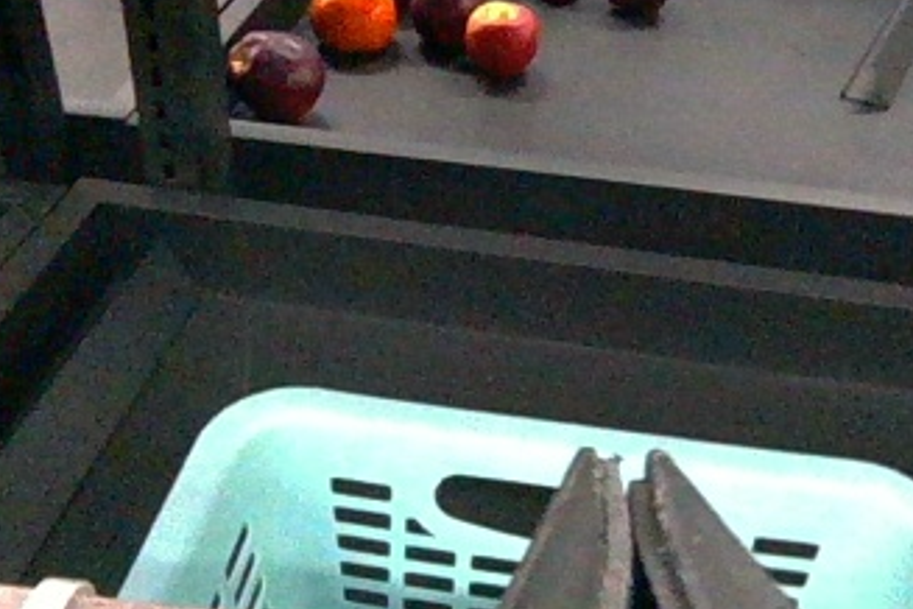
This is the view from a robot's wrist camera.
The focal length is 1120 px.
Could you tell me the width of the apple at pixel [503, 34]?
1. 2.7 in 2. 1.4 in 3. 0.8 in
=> 1.
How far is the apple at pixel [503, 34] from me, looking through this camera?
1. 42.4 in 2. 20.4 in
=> 1.
